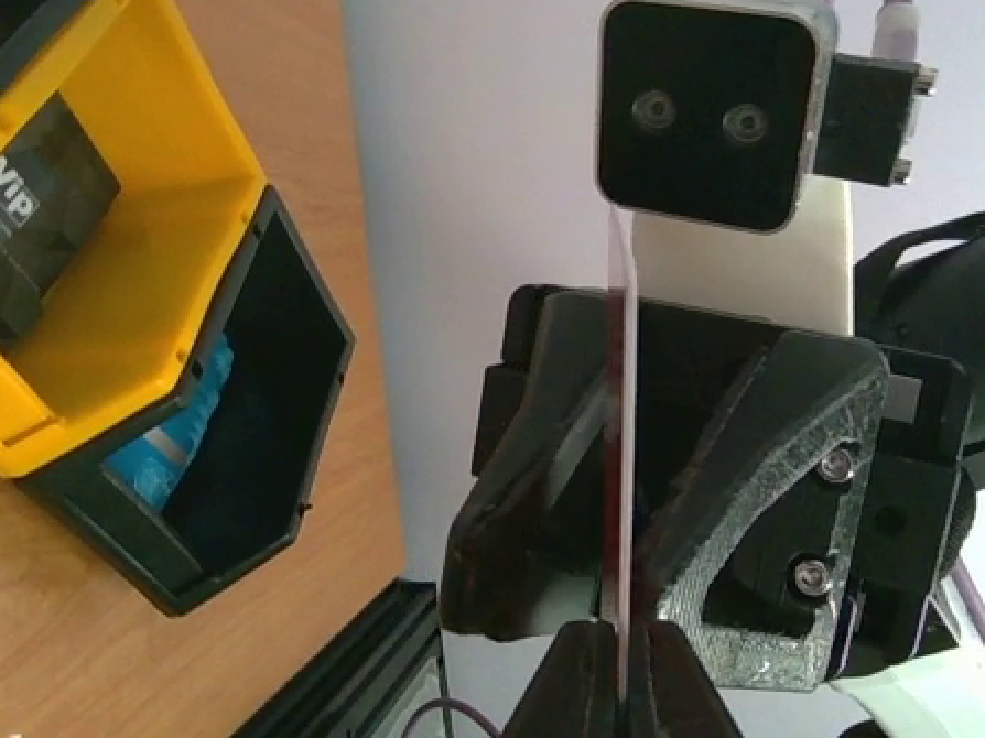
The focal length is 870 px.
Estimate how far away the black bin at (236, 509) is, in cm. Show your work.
Real size ≈ 18.0 cm
Opposite edges: (113, 562), (332, 303)
Size in the image = √((332 - 113)² + (562 - 303)²) = 339 px
Distance = focal length · real size / size in the image = 870 · 18.0 / 339 = 46.2 cm
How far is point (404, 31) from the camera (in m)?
0.78
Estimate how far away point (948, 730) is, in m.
0.35
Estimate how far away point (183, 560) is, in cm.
40.3
